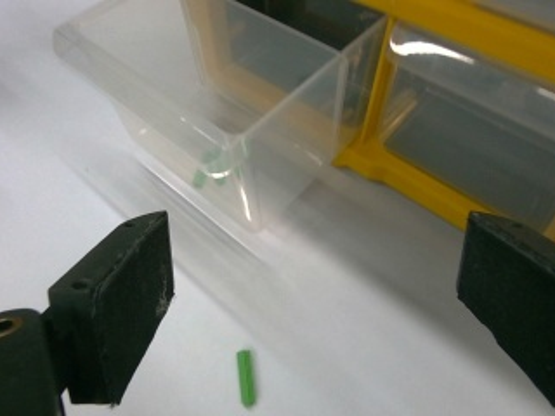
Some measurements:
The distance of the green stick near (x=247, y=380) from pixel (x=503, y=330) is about 13.3cm.
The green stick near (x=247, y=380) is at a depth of 18.4cm.
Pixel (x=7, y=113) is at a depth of 29.7cm.
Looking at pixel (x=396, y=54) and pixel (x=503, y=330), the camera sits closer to pixel (x=503, y=330).
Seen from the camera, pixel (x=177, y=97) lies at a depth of 25.0cm.
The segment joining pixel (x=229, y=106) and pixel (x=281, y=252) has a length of 13.3cm.
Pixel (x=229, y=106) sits 29.4cm from the camera.
